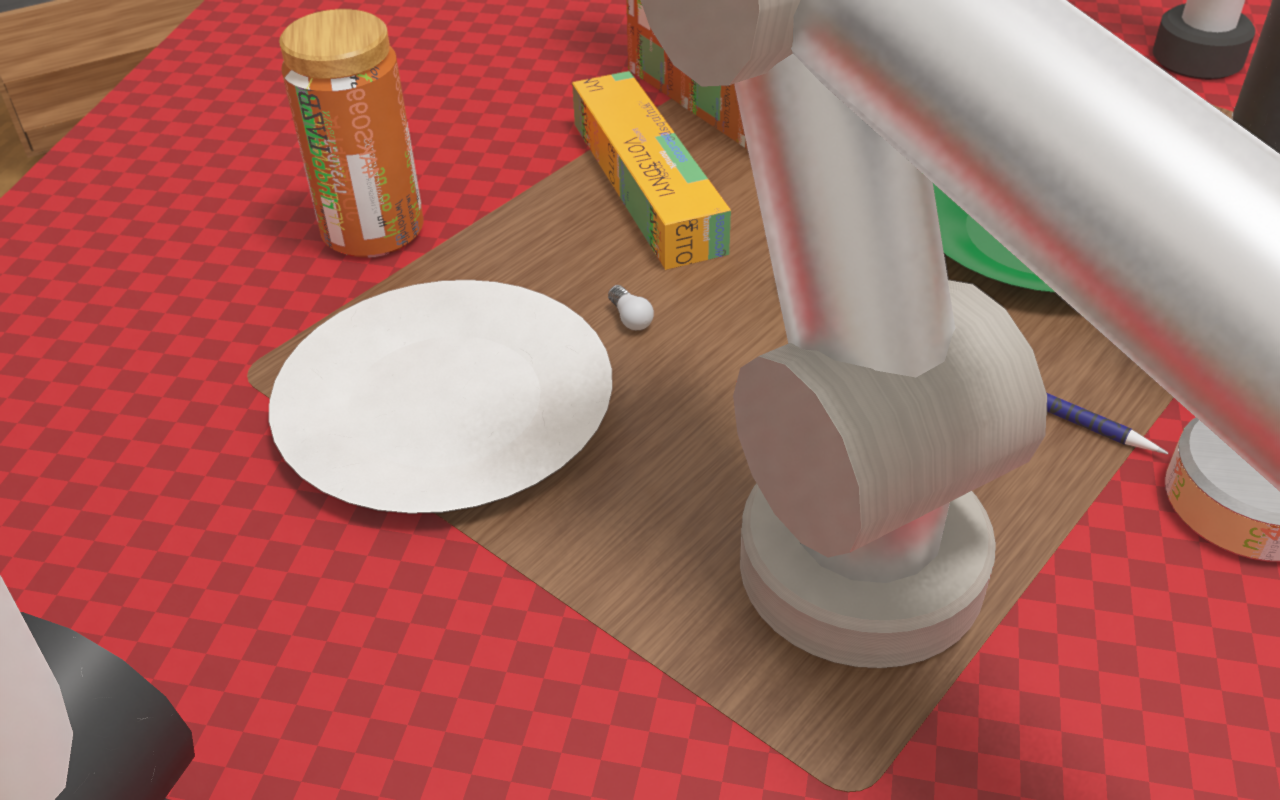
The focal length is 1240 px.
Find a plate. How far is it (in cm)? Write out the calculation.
Location: (440, 396)
Edges: (270, 424), (610, 367)
Size in pixels = sqrt((610 - 270)^2 + (424 - 367)^2) = 345 px
Actual size ≈ 19.4 cm
Distance from the camera = focal length * actual size / size in pixels = 1240 * 19.4 / 345 = 69.7 cm
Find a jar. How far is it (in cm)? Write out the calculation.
Location: (352, 131)
Edges: (299, 146), (406, 120)
Size in pixels = sqrt((406 - 299)^2 + (146 - 120)^2) = 110 px
Actual size ≈ 6.8 cm
Distance from the camera = focal length * actual size / size in pixels = 1240 * 6.8 / 110 = 76.7 cm
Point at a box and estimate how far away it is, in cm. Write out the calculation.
Location: (651, 171)
Edges: (616, 189), (684, 147)
Size in pixels = sqrt((684 - 616)^2 + (189 - 147)^2) = 80 px
Actual size ≈ 5.5 cm
Distance from the camera = focal length * actual size / size in pixels = 1240 * 5.5 / 80 = 85.2 cm
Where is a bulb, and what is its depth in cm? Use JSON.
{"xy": [631, 308], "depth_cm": 75.2}
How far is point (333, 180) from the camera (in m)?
0.78
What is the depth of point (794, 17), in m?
0.44
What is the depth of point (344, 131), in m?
0.76
